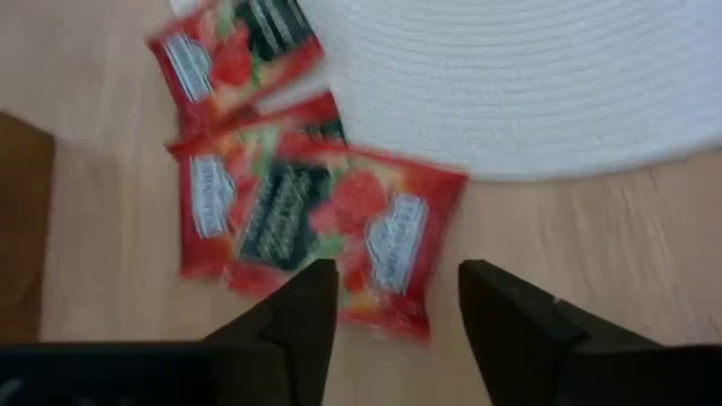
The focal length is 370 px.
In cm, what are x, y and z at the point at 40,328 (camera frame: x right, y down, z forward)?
(-14.2, 5.5, 15.8)

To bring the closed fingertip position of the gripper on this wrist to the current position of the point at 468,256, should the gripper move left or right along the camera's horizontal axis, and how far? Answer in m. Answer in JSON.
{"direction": "right", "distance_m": 0.028}

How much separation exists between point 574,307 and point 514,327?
0.012m

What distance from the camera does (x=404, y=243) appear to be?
126mm

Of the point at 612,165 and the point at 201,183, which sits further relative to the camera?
the point at 201,183

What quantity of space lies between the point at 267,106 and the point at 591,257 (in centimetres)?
14.1

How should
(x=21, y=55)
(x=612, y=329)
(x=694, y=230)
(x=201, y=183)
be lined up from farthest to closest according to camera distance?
(x=21, y=55) → (x=201, y=183) → (x=694, y=230) → (x=612, y=329)

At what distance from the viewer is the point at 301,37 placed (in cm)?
16.2

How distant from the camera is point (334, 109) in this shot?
0.152 meters

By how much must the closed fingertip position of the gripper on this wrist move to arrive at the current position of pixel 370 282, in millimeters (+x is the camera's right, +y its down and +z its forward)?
(-8, 9, 17)

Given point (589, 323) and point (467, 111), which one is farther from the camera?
point (467, 111)

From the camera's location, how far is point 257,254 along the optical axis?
138 mm

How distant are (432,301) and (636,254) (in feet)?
0.230

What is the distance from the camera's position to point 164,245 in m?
0.159

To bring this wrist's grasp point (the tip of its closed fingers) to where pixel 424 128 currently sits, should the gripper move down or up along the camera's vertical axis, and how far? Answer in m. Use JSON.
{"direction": "up", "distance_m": 0.049}

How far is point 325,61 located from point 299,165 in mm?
54

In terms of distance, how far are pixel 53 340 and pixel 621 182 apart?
0.780 feet

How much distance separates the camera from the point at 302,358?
66 millimetres

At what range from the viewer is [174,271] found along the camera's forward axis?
6.08 inches

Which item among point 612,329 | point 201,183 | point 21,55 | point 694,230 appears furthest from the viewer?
point 21,55

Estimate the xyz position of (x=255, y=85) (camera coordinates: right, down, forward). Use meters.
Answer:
(-0.049, -0.054, 0.164)

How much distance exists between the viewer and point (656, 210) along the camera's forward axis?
4.85 inches

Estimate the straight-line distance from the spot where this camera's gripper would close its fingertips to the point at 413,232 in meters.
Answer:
0.020

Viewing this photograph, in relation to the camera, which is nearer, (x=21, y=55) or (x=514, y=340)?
(x=514, y=340)

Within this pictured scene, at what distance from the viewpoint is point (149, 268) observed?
157mm

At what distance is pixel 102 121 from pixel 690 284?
26.1cm

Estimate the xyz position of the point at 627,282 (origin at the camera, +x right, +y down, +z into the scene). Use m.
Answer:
(0.087, 0.026, 0.119)
